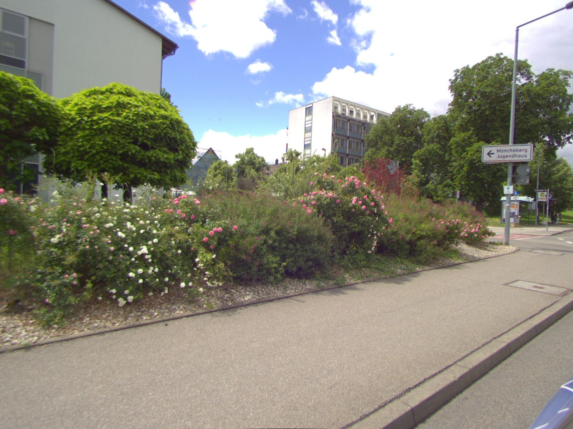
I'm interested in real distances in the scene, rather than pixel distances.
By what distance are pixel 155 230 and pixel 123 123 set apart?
4762 millimetres

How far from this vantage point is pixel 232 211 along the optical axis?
19.6 ft

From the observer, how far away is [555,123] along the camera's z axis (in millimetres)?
36331

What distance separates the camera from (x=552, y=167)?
4763cm

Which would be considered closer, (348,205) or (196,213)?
(196,213)

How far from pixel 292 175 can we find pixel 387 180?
603 cm

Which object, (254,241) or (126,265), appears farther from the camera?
(254,241)

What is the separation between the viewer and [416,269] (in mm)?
7624

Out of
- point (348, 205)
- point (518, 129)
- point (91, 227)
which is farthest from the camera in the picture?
point (518, 129)

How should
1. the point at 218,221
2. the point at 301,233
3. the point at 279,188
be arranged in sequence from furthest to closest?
the point at 279,188
the point at 301,233
the point at 218,221

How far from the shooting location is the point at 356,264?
7.12 metres

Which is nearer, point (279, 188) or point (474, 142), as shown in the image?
point (279, 188)

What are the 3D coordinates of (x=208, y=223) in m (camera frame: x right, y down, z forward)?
(-1.13, 0.14, 5.19)

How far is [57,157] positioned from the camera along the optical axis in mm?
8672

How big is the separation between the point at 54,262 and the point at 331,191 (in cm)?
470

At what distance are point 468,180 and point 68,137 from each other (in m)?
40.2

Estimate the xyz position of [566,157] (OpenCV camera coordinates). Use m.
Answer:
(41.32, -8.15, 52.35)

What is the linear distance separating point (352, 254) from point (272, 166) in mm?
2842

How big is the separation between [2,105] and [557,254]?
16.2 m

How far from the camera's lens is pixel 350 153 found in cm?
6255

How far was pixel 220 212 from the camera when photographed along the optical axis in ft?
17.9

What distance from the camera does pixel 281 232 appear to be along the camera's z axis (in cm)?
600

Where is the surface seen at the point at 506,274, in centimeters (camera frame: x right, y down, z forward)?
(474, 125, 768)
